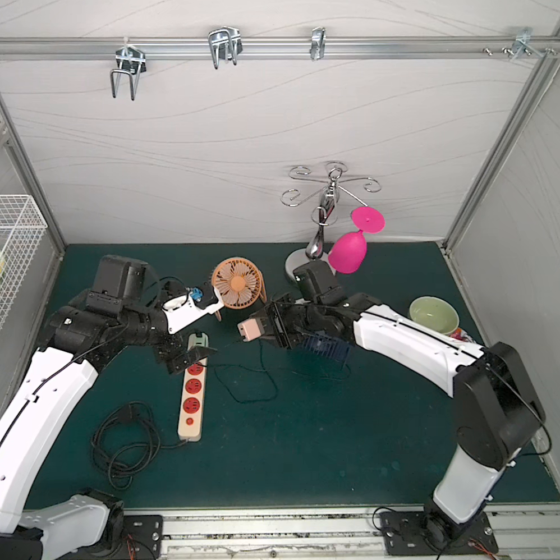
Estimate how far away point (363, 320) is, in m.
0.63
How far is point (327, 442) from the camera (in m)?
0.87
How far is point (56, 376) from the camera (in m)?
0.46
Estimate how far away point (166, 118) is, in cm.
96.3
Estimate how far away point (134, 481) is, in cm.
81.3
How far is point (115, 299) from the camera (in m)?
0.54
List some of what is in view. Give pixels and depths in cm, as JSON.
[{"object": "black power strip cord", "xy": [140, 443], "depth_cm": 84.0}, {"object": "pink plastic wine glass", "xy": [348, 252], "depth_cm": 99.9}]
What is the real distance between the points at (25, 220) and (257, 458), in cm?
65.0
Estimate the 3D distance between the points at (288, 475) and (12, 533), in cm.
54.5
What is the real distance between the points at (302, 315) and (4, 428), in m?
0.50
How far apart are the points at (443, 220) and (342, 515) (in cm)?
86.8
